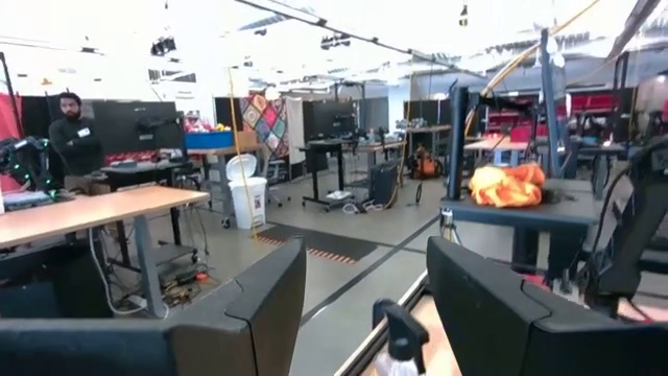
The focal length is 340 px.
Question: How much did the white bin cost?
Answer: The photo can't tell me that.

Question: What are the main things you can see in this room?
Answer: There are desks, monitors, a white trash bin, a colorful quilt, a black floor mat, an orange cloth-like item and a man standing on the left.

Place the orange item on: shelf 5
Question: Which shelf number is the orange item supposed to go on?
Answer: It is supposed to go on shelf 5.

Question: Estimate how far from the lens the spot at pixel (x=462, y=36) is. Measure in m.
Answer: 4.90 metres.

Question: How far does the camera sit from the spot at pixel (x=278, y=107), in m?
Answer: 5.65 metres.

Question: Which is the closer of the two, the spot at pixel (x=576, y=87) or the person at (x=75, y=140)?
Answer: The person at (x=75, y=140).

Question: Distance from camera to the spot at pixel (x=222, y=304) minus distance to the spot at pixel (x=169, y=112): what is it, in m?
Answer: -2.94 metres.

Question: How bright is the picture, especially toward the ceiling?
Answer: The scene is brightly lit, and the ceiling looks washed out.

